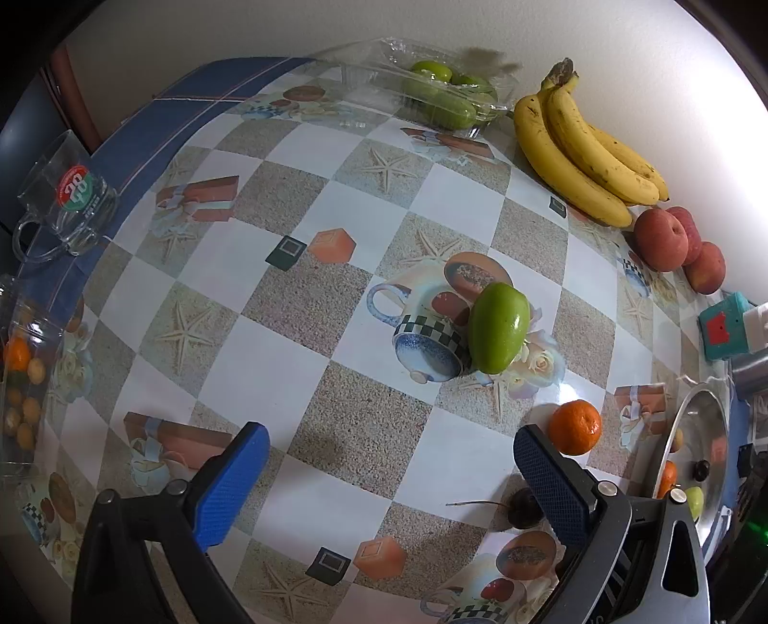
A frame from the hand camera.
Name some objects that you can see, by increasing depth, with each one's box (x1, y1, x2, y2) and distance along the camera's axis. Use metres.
1. dark cherry: [508, 487, 544, 529], 0.141 m
2. green mango: [468, 282, 530, 374], 0.155 m
3. yellow banana bunch: [545, 73, 660, 205], 0.188 m
4. green lime: [402, 70, 441, 102], 0.208 m
5. yellow banana bunch: [513, 59, 632, 227], 0.210 m
6. green lime: [431, 92, 476, 131], 0.218 m

